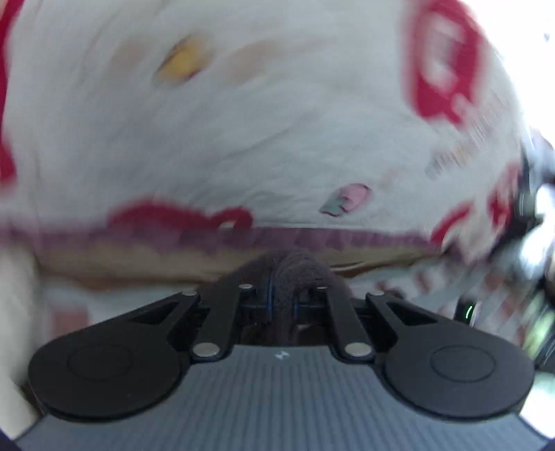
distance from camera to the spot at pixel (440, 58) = 22.6 cm
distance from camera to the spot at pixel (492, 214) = 63.0 cm
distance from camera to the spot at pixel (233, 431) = 3.8 cm
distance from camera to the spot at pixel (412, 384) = 4.7 cm
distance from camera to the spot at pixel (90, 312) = 29.8 cm
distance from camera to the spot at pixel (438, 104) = 27.7 cm
